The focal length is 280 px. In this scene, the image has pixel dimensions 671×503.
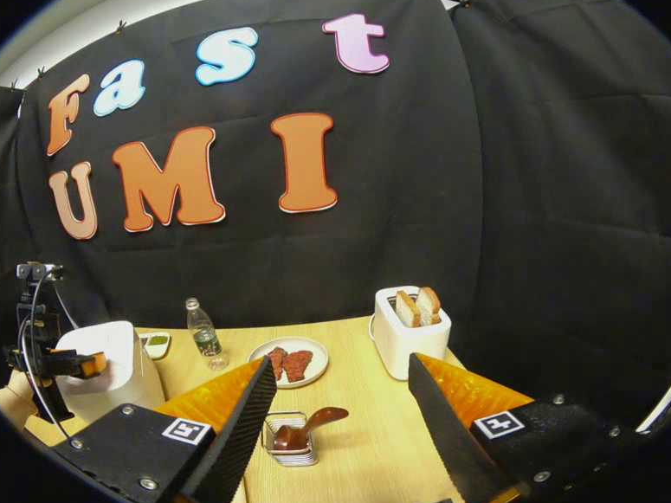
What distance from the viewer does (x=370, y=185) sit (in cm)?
77.7

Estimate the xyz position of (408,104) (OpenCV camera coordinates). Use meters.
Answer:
(0.218, -0.495, 0.700)

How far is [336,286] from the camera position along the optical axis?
87.5 cm

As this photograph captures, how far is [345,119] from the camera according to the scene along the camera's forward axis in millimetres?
703

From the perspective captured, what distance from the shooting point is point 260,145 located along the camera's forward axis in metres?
0.702

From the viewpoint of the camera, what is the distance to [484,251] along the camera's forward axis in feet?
2.777

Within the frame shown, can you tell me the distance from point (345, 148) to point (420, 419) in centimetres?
77.4

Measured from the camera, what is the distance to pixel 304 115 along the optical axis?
0.686 meters

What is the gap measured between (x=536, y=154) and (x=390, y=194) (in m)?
0.467

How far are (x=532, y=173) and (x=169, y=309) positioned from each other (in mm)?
1263

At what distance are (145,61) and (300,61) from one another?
21.52 inches

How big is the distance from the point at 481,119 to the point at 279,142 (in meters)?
0.664

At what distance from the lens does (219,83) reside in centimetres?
61.6

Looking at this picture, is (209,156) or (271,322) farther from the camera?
(271,322)

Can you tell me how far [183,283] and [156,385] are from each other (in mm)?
436

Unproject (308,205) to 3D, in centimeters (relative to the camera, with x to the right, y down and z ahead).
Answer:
(-7.7, -14.8, 77.9)

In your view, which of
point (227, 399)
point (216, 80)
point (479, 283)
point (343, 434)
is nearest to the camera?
point (227, 399)

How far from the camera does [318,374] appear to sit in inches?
22.68

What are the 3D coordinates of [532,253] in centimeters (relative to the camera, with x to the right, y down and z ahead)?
(57.1, 1.4, 65.7)

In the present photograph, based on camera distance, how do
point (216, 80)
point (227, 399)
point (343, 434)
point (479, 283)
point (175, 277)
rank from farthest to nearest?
1. point (479, 283)
2. point (175, 277)
3. point (216, 80)
4. point (343, 434)
5. point (227, 399)

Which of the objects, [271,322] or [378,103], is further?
[271,322]

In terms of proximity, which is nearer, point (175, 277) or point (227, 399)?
point (227, 399)

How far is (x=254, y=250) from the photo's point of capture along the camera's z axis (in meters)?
0.807
